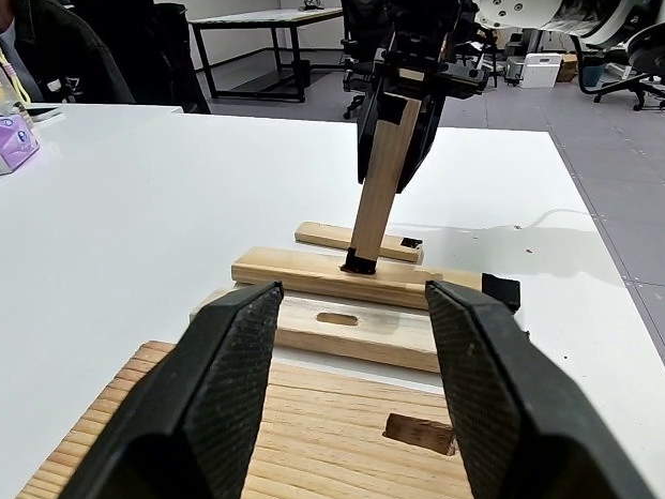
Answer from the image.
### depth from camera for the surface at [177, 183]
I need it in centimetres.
About 47.5 cm.

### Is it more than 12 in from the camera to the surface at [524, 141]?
Yes.

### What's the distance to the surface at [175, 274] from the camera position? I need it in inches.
The depth is 12.6 in.

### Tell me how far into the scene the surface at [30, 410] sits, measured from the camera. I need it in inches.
8.5 in or so.

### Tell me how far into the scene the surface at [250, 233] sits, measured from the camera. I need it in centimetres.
The camera is 36.7 cm from the surface at [250, 233].

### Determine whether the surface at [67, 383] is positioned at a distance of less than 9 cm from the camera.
No.

